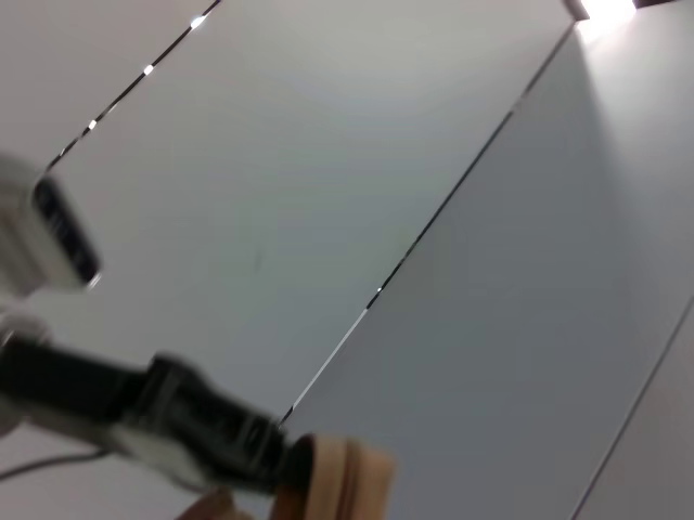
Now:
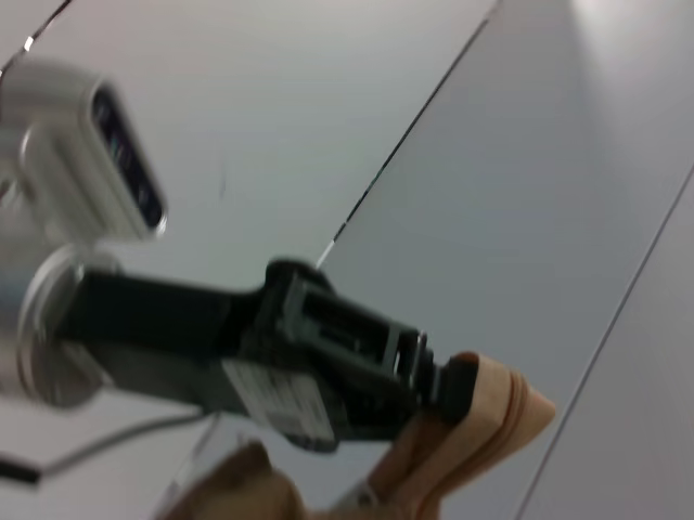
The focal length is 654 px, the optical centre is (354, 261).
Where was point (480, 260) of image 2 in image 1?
[509, 333]
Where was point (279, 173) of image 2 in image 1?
[316, 245]
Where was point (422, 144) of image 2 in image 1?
[455, 218]
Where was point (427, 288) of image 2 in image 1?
[456, 360]
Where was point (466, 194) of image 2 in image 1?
[496, 268]
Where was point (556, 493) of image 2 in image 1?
out of view
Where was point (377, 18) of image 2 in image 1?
[413, 102]
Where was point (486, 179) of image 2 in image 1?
[515, 254]
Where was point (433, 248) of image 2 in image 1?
[462, 320]
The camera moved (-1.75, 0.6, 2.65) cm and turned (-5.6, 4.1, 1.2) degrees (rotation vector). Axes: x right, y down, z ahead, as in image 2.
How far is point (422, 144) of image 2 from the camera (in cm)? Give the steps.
In image 1: (455, 218)
Lens distortion: small
Without the rotation = (455, 218) rotated by (5.6, -4.1, -1.2) degrees = (407, 152)
Shift in x = 407 - 422 = -15 px
Pixels from centre = 407 - 354 = 53 px
Depth = (focal length · move right - pixels from centre · move ahead) / shift = (654 · (-1.75) - 53 · 2.65) / (-15) = (-1144.5 - 140.45) / (-15) = -1284.95 / (-15) = 85.7 cm
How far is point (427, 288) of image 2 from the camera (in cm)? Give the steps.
In image 1: (456, 360)
Lens distortion: small
Without the rotation = (456, 360) rotated by (5.6, -4.1, -1.2) degrees = (409, 293)
Shift in x = 409 - 427 = -18 px
Pixels from centre = 409 - 354 = 55 px
Depth = (focal length · move right - pixels from centre · move ahead) / shift = (654 · (-1.75) - 55 · 2.65) / (-18) = (-1144.5 - 145.75) / (-18) = -1290.25 / (-18) = 71.7 cm
